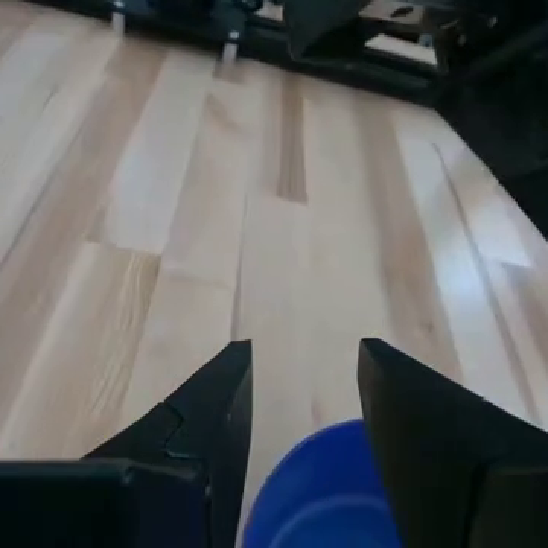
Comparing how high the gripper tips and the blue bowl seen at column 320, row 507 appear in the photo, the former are higher.
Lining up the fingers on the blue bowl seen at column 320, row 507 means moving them 1.3 cm to the right and 11.0 cm down.
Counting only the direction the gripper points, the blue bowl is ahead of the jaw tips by 6.9 cm.
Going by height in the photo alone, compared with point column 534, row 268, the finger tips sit lower.
